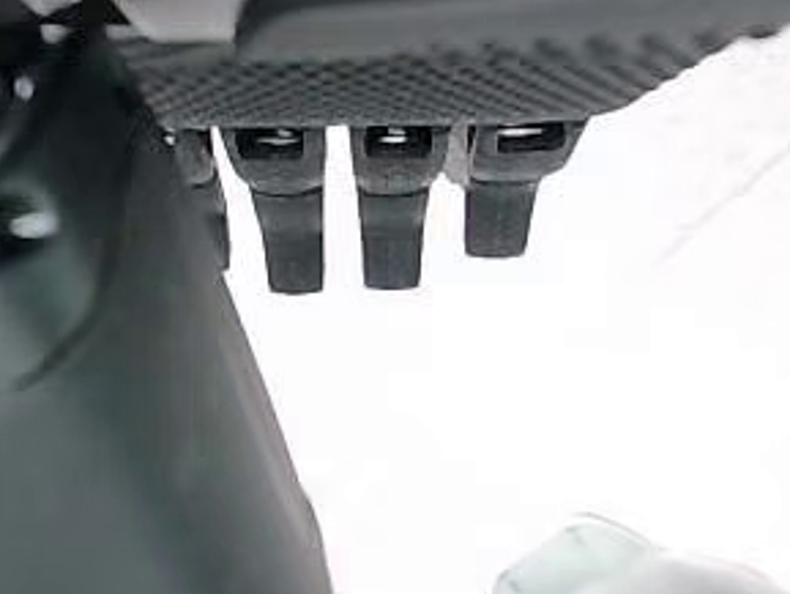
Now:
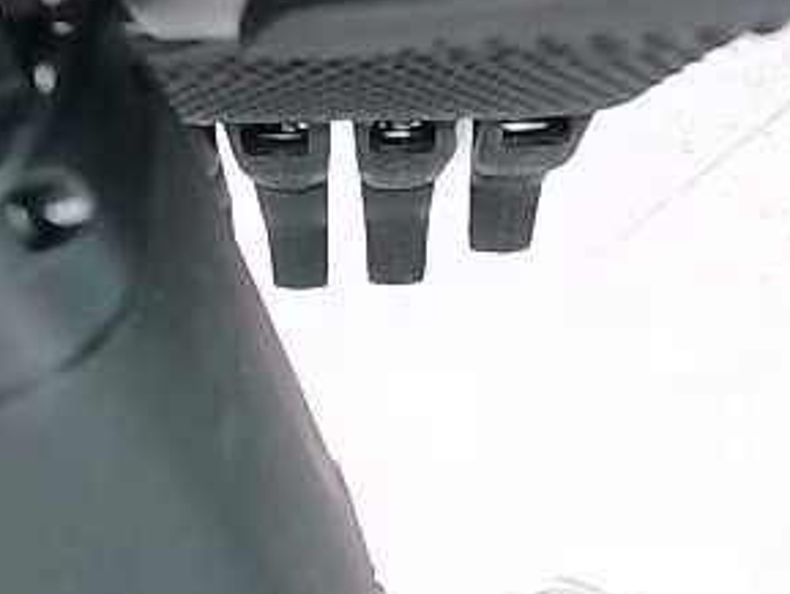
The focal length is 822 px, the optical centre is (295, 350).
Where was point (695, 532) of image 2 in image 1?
[775, 539]
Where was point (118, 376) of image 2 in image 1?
moved
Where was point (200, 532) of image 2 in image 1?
moved
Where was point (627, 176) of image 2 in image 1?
[677, 185]
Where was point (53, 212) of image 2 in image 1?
moved
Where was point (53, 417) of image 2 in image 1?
moved
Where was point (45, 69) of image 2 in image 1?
on the gripper
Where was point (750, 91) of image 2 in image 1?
out of view
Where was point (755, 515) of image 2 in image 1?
out of view
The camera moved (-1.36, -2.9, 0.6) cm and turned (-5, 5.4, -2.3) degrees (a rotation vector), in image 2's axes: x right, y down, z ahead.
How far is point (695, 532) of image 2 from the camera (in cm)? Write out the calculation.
Match in image 1: (775, 539)
Lens distortion: small
Corrected for the turn = (775, 539) rotated by (5, -5.4, 2.3) degrees = (664, 474)
Disparity in y = 474 - 532 = -58 px
Pixels from centre = 474 - 350 = 124 px
Depth = (focal length · move down - pixels from centre · move ahead) / disparity = (822 · (-2.9) - 124 · 0.6) / (-58) = (-2383.8 - 74.4) / (-58) = -2458.2 / (-58) = 42.4 cm
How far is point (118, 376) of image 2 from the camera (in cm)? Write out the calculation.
Match in image 1: it moved, so can't triangulate
Depth by eye ≈ 5.4 cm
